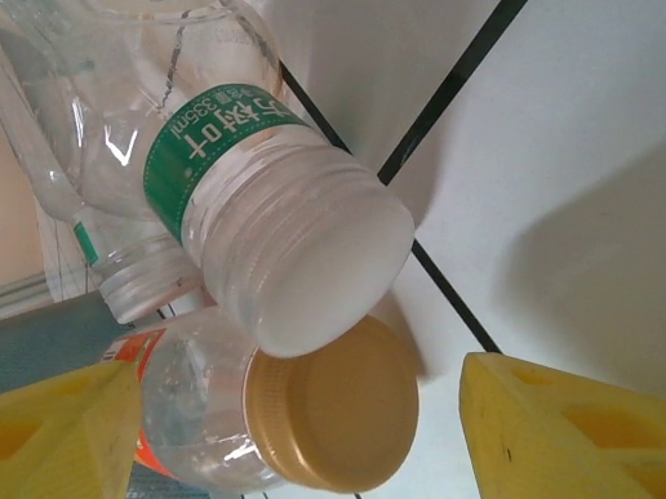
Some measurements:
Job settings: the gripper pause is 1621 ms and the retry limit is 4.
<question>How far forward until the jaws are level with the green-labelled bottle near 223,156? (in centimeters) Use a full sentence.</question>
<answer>The forward offset of the green-labelled bottle near 223,156 from the gripper's fingertips along the gripper's axis is 2.5 cm.</answer>
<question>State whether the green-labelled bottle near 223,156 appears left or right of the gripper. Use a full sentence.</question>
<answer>With respect to the fingers, the green-labelled bottle near 223,156 is located on the left.</answer>
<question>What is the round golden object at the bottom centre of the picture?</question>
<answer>It is a bottle cap.</answer>
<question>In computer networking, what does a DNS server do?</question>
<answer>A DNS server translates domain names into IP addresses.</answer>
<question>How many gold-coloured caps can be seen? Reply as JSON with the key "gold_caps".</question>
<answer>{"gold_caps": 1}</answer>
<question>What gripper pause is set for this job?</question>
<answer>The gripper pause is set to 1621 ms.</answer>
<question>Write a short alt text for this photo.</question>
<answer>Clear plastic bottles lie on a pale tiled surface, seen between the yellow fingers of a gripper.</answer>
